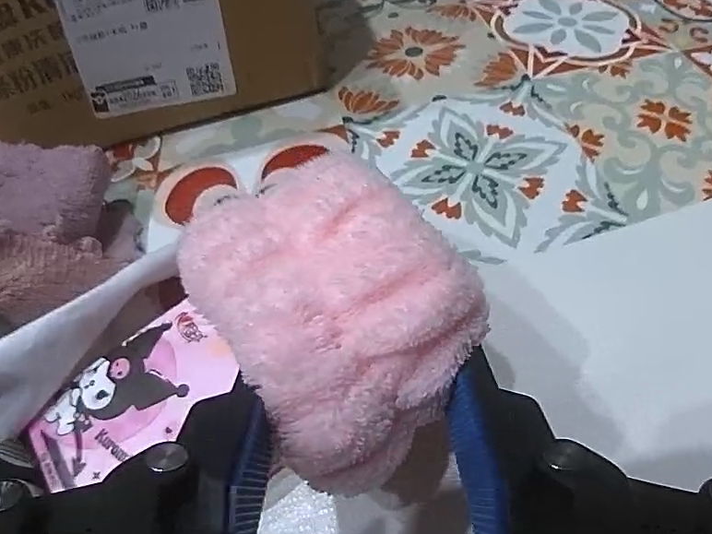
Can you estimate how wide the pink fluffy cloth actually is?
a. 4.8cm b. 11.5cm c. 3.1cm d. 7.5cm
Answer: a
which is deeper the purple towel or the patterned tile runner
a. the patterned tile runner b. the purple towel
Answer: a
